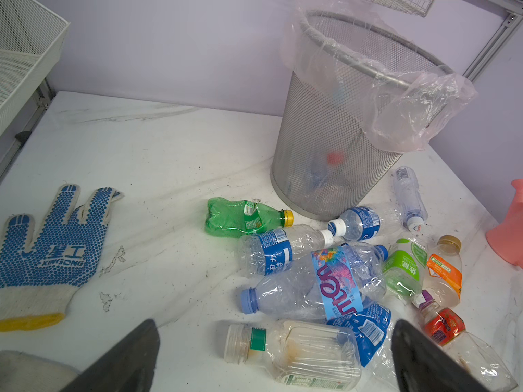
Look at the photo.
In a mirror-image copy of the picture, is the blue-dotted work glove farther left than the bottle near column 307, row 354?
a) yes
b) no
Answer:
b)
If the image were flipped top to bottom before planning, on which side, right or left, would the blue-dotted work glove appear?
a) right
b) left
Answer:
b)
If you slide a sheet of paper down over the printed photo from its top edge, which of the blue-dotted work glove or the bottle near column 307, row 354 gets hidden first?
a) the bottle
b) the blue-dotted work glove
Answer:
b)
